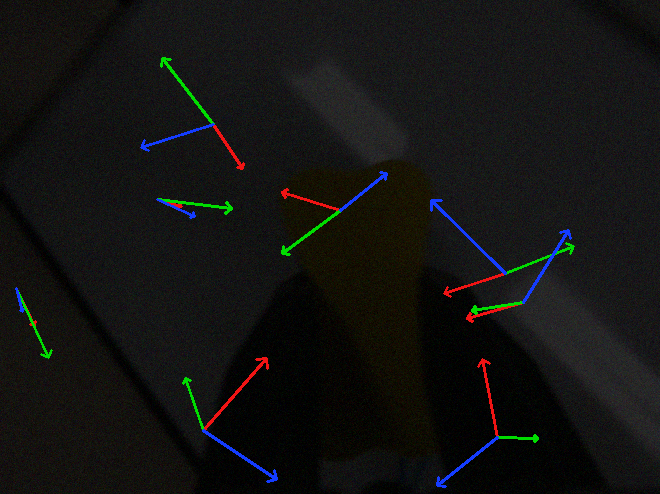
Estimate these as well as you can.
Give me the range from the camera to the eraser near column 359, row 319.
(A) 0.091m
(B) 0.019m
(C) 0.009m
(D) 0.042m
A
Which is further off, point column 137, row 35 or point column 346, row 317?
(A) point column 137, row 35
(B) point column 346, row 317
A
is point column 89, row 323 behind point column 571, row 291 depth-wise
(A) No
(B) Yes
B
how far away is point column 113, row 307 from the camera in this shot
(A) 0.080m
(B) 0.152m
B
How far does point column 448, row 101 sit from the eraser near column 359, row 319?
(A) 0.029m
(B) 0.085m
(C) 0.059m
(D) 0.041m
B
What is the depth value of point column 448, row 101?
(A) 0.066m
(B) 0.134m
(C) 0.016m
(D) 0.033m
B
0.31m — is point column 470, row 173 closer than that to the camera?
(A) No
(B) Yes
B
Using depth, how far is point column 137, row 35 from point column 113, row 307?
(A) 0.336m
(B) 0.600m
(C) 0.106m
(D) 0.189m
C
